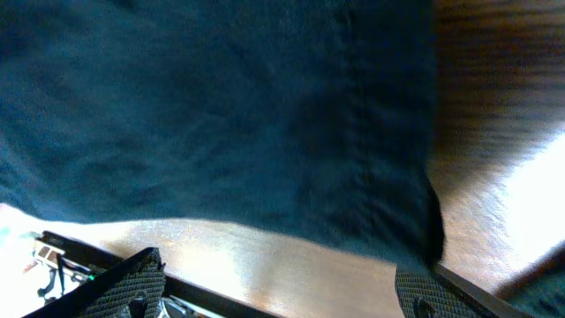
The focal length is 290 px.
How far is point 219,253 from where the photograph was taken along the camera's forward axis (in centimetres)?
20.0

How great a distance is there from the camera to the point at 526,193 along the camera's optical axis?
0.207 feet

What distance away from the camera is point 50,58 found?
0.096 meters

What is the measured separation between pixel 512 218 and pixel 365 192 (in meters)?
0.036

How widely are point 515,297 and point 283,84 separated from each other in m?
0.103

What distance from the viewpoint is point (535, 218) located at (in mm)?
68

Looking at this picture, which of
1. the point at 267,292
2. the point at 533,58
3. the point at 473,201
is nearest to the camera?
the point at 533,58

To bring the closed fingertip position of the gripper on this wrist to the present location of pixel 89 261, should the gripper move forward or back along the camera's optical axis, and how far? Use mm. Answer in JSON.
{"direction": "forward", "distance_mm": 345}

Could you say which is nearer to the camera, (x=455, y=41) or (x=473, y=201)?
(x=455, y=41)

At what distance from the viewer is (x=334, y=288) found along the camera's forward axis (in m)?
0.164

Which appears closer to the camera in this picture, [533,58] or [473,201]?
[533,58]

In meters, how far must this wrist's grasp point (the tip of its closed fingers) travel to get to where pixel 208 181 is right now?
0.042

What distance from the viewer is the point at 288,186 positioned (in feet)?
0.305

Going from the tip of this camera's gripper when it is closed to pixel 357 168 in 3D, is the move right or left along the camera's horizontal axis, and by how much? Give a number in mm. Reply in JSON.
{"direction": "right", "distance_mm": 20}

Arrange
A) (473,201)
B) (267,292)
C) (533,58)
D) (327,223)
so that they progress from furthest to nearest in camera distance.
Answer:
(267,292) → (327,223) → (473,201) → (533,58)

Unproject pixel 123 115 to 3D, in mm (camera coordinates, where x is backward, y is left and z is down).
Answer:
(-101, 56, -15)

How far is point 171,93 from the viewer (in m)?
0.083

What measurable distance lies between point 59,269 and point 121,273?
1.756 ft

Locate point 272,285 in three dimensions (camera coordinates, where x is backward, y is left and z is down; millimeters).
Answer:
(-213, 6, 95)

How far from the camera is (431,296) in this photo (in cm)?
7.5

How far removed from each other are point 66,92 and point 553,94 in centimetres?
14.1

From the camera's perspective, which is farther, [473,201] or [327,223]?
[327,223]

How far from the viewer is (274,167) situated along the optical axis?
8.7cm

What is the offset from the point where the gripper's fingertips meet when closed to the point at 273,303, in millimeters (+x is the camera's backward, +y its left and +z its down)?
(-169, 6, 100)

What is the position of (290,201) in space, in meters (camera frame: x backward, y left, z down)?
(-0.099, -0.003, 0.015)

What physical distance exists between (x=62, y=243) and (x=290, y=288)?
1.565 feet

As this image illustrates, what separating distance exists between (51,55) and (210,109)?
0.060 meters
